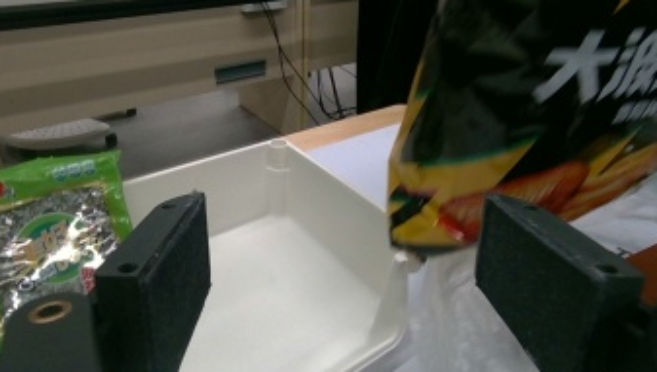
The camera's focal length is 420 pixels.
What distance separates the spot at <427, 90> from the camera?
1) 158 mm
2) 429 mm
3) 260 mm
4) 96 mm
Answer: 1
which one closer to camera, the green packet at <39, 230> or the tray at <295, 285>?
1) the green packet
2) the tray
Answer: 1
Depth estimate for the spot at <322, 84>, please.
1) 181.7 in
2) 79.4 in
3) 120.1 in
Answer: 2
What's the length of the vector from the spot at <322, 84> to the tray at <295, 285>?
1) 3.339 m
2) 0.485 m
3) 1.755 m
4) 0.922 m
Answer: 3
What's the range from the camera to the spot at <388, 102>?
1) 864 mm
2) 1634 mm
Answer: 2
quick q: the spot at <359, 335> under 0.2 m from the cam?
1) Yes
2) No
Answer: 2
